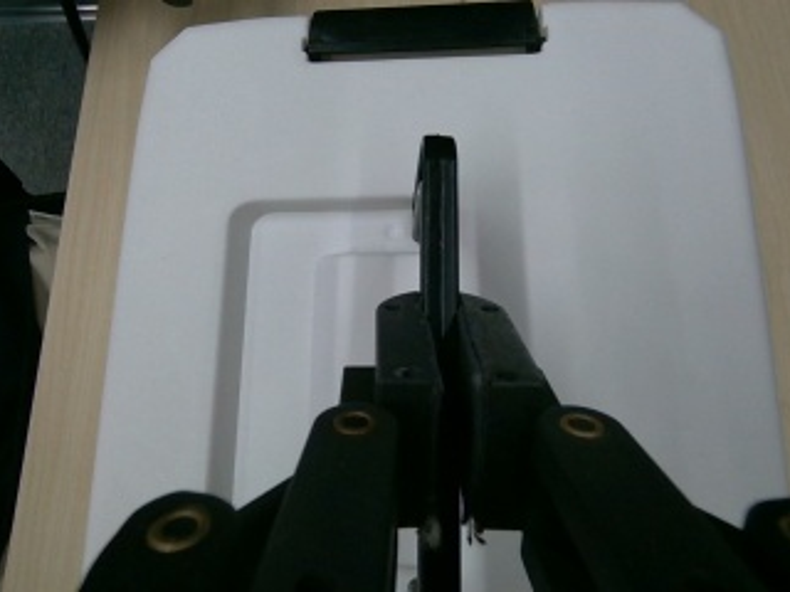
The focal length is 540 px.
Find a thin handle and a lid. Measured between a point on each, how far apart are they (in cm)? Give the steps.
Thin handle: at (440, 223), depth ≈ 9.6 cm
Lid: at (628, 247), depth ≈ 13.3 cm
Difference across the image ≈ 5.1 cm
Depth difference = 13.3 − 9.6 = 3.7 cm
Straight-line distance = √(difference across the image² + depth difference²) = √(5.1² + 3.7²) = 6.3 cm
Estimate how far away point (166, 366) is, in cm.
14.2
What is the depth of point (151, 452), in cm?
13.2
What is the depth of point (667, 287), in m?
0.13
